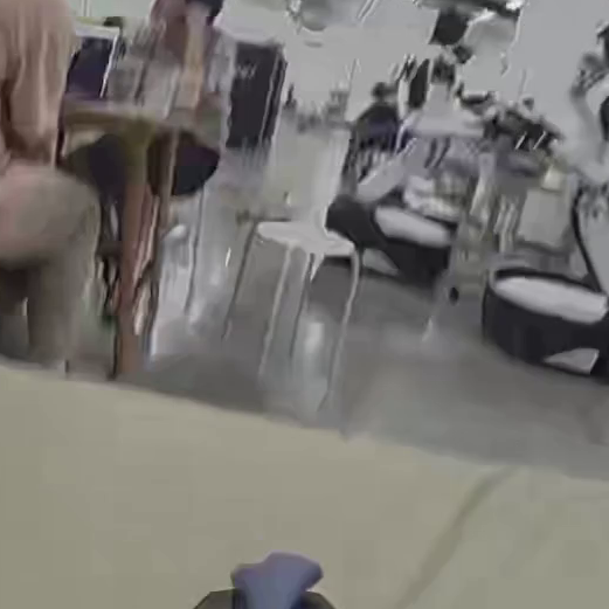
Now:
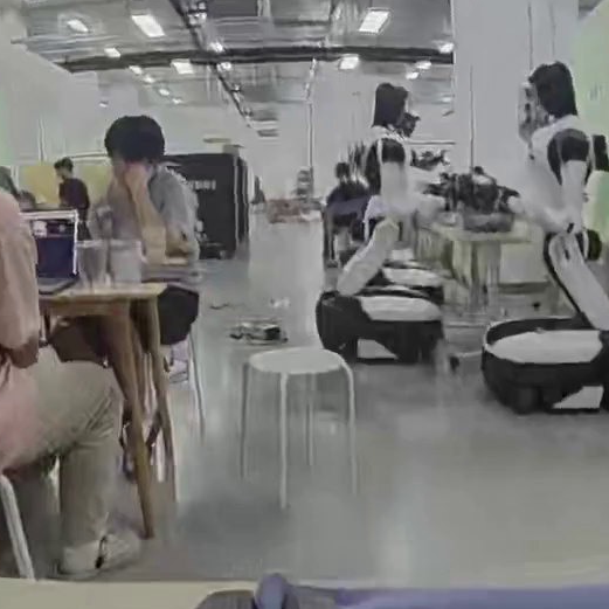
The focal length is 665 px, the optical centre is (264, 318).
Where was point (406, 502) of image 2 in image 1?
[381, 409]
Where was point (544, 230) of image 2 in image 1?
[578, 183]
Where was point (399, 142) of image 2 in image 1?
[452, 65]
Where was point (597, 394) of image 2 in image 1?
[591, 358]
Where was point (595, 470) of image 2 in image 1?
[573, 430]
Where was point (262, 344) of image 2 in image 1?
[271, 221]
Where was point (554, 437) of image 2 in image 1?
[539, 388]
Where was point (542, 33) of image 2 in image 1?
out of view
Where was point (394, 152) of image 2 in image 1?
[445, 74]
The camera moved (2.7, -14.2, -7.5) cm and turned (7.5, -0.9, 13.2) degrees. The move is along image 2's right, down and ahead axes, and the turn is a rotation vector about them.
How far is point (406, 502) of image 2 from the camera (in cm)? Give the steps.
Same point in image 1: (381, 409)
Lens distortion: too large to triangulate
Depth by eye ≈ 209.1 cm
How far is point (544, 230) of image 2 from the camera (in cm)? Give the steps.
Same point in image 1: (578, 183)
Lens distortion: too large to triangulate
Depth by eye ≈ 274.5 cm
